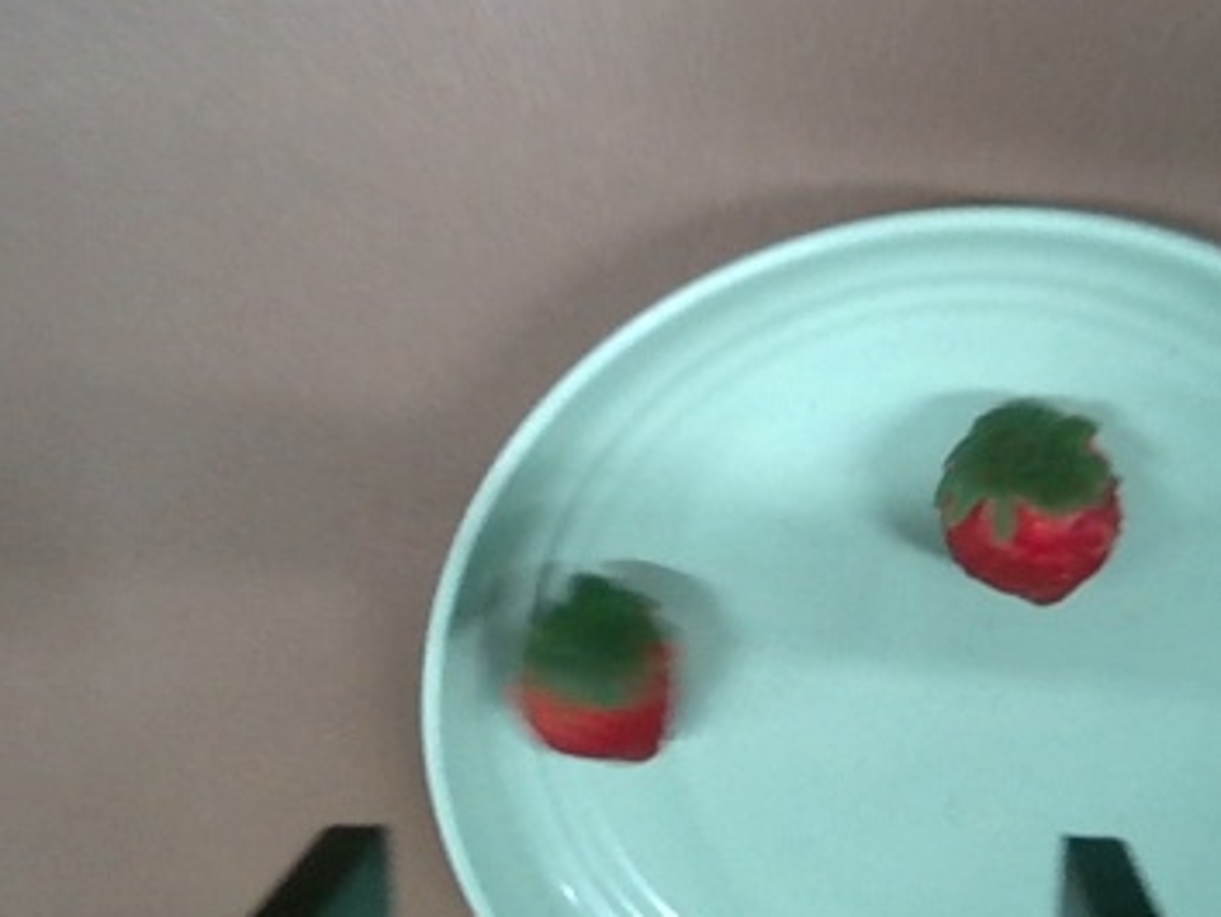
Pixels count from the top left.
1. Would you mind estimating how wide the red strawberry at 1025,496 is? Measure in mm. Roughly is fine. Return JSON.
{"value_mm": 30}
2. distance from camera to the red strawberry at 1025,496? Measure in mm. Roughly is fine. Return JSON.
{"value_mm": 217}
